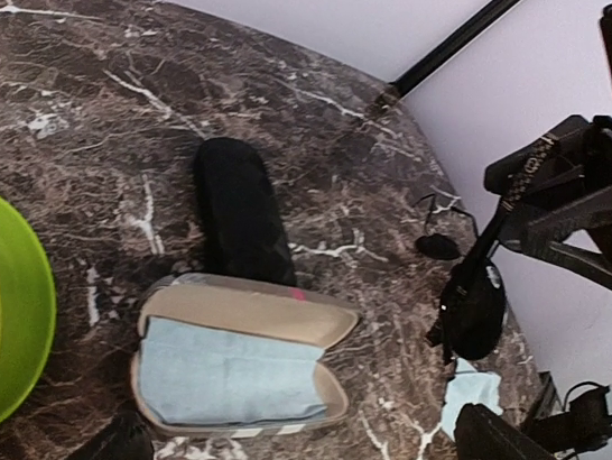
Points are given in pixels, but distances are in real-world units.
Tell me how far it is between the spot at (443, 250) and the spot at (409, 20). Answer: 48.7 centimeters
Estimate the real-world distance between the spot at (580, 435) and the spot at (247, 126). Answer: 61.5 centimeters
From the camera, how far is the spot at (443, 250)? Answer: 48.4 centimeters
